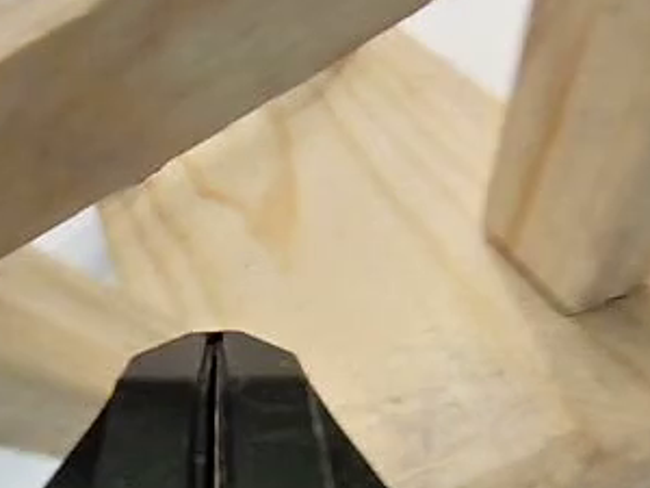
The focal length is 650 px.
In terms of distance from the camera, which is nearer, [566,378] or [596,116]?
[596,116]

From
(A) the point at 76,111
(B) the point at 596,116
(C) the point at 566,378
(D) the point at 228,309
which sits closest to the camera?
(A) the point at 76,111

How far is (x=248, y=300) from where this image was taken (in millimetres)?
191

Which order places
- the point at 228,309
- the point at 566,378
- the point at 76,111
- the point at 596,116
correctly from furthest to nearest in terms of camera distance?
the point at 228,309, the point at 566,378, the point at 596,116, the point at 76,111

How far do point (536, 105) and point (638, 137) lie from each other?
2.2cm

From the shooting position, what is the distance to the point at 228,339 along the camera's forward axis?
9.1 centimetres

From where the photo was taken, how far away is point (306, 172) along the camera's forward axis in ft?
0.724

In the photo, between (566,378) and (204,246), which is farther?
(204,246)

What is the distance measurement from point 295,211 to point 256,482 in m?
0.152

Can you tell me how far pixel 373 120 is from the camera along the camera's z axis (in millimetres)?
228

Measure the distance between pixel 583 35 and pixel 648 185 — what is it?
0.094ft

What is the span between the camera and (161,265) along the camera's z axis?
213 mm

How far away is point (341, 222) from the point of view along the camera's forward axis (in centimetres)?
20.1

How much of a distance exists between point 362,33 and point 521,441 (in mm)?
91

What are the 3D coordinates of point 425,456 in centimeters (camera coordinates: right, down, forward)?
(2.1, 4.5, 14.1)

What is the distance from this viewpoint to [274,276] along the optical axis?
0.194 metres

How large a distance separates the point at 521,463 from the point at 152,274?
0.126m

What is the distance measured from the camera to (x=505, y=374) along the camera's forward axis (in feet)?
0.498

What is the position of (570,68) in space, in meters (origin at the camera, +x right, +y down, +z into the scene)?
(0.040, -0.029, 0.123)

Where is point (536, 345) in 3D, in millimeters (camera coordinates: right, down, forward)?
(46, 23, 155)

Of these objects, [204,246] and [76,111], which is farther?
[204,246]

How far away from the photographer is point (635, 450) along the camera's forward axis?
136mm

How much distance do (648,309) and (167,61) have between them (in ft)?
0.392
